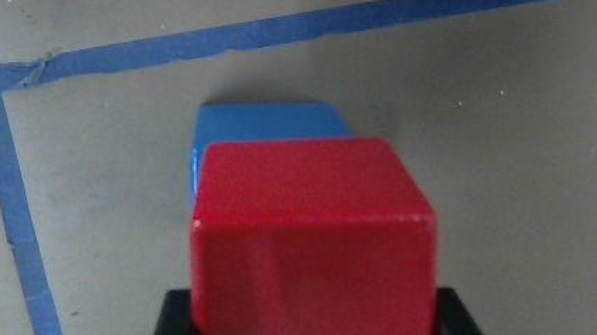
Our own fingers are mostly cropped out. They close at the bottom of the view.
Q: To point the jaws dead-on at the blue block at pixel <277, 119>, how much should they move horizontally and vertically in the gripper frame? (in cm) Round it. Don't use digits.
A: left by one centimetre, up by four centimetres
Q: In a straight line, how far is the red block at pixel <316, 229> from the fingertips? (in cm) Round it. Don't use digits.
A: four centimetres
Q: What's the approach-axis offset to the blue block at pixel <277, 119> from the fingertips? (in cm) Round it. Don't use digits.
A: six centimetres
